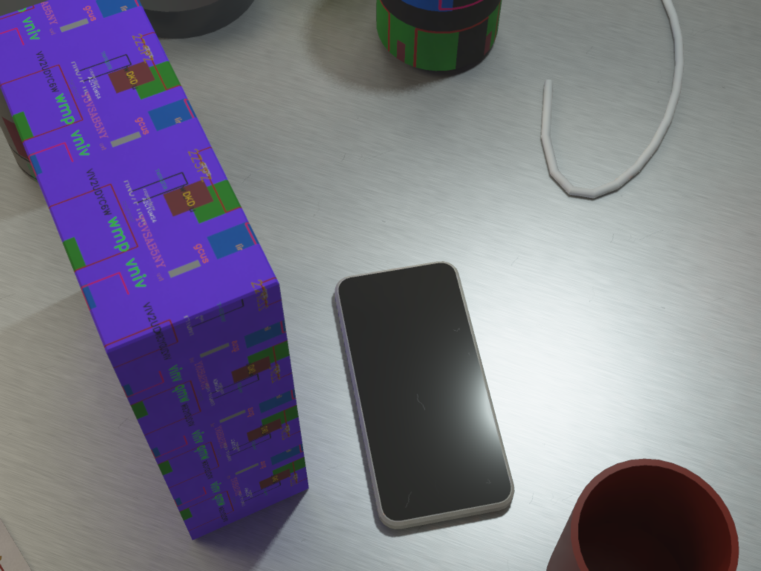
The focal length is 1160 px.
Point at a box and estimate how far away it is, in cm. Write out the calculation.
Pixel: (158, 253)
Edge pixels: (79, 285), (243, 212)
Apparent size = sqrt((243 - 79)^2 + (285 - 212)^2) = 180 px
Real size ≈ 6.1 cm
Depth = focal length * real size / apparent size = 1160 * 6.1 / 180 = 39.3 cm
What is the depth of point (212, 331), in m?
0.40
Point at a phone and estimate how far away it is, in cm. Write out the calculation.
Pixel: (422, 396)
Edge pixels: (357, 406), (486, 380)
Apparent size = sqrt((486 - 357)^2 + (406 - 380)^2) = 132 px
Real size ≈ 6.7 cm
Depth = focal length * real size / apparent size = 1160 * 6.7 / 132 = 58.9 cm
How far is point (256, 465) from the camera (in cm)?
51.6
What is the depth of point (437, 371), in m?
0.59
